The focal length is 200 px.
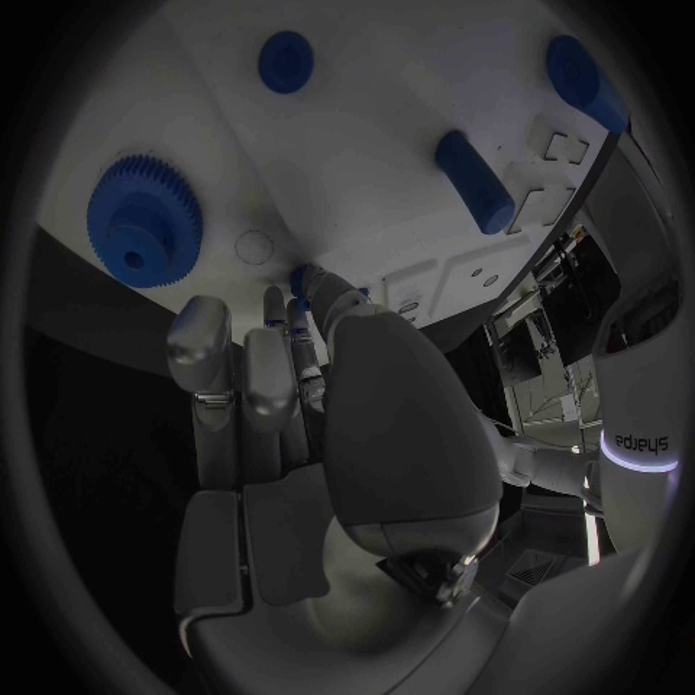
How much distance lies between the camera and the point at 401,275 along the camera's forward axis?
0.528 ft

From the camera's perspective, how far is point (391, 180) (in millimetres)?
74

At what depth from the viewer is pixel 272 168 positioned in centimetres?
5.8

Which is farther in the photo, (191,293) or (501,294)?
(501,294)

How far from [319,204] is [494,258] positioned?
0.622ft

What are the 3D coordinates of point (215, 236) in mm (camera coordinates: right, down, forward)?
(-69, -48, 85)

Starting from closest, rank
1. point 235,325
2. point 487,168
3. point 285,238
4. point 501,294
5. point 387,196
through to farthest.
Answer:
point 487,168
point 387,196
point 285,238
point 235,325
point 501,294

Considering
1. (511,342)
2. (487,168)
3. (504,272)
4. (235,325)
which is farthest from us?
(511,342)

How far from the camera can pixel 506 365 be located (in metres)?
1.164

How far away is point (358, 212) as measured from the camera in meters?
0.086

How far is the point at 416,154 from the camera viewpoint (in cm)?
6.4

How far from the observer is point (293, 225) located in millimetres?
83

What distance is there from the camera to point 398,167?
0.069m

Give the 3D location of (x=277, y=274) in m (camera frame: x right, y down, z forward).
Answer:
(-0.046, -0.040, 0.128)

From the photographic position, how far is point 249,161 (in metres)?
0.062

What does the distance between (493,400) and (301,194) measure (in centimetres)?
153.2

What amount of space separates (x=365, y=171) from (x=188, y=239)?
8.4 centimetres

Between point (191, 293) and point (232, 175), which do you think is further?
point (191, 293)

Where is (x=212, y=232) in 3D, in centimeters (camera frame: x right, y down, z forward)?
(-6.9, -4.9, 8.2)

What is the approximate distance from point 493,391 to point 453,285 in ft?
4.489

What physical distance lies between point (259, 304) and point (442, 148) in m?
0.148

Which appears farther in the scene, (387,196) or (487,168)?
(387,196)

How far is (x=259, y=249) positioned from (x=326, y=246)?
41 mm
